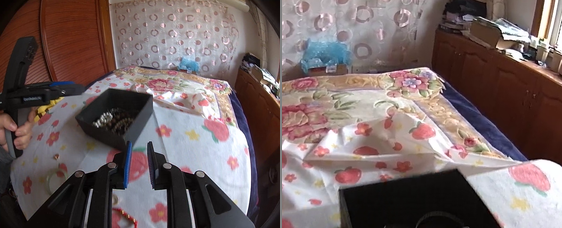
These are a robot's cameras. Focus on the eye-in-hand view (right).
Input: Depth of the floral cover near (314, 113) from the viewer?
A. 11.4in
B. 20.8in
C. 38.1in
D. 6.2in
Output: C. 38.1in
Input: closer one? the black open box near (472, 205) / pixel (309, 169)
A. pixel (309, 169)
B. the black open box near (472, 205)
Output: B. the black open box near (472, 205)
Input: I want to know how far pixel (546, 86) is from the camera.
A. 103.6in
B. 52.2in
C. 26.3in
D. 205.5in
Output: B. 52.2in
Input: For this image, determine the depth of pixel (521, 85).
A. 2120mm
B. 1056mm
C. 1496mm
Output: C. 1496mm
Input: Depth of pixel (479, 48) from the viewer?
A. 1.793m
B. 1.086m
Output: A. 1.793m
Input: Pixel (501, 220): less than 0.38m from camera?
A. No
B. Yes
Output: B. Yes
